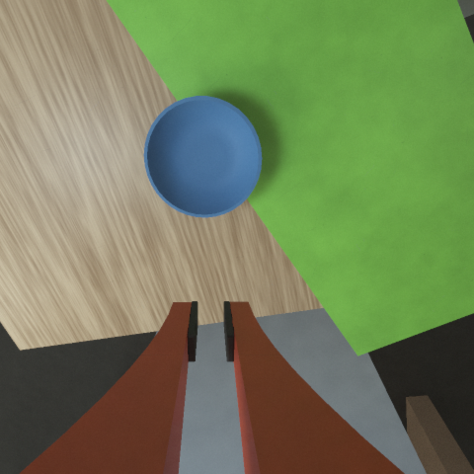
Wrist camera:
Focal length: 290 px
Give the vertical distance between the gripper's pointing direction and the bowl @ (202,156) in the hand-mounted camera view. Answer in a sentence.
Shift 56 mm up to line up.
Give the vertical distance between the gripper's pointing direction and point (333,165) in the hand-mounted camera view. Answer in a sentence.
Shift 48 mm up to line up.
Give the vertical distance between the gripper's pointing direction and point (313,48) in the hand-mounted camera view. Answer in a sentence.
Shift 139 mm up to line up.
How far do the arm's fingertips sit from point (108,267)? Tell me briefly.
Around 269 mm to point (108,267).
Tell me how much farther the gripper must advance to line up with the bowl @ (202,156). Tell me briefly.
Approximately 188 mm.
